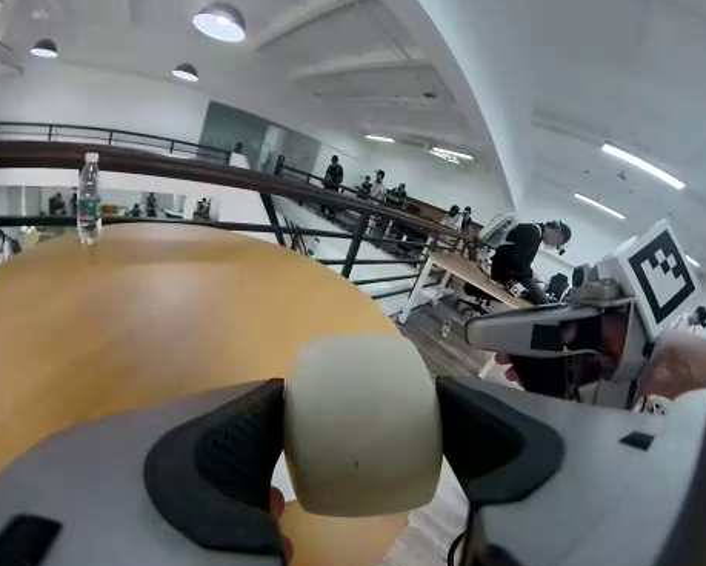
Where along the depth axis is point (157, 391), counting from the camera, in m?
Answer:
Roughly 0.242 m from the viewpoint.
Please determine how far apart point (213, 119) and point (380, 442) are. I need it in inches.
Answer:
Close to 268.2 in.
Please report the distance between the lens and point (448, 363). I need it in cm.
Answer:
Maybe 189.2 cm.
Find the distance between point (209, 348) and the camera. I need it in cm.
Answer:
Roughly 34.3 cm.
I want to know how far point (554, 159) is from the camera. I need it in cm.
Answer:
Maybe 362.7 cm.
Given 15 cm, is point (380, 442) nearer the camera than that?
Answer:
Yes
